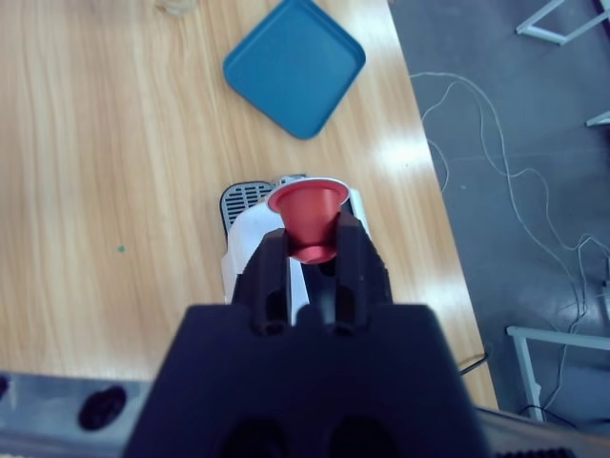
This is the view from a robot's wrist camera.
What's the depth of the small red capsule at (307, 219) in this frame?
0.12 metres.
Estimate the distance from the camera to the teal tray at (294, 65).
0.46 metres.
How do point (504, 171) and point (93, 263) compare, which is closer to the camera?
Point (93, 263).
Where along the depth axis is point (419, 82), counting from the camera?
1.67 metres.
Point (597, 421) and point (510, 393): which one is nearer to the camera?
Point (510, 393).
Camera distance of point (127, 135)?
0.35 metres.
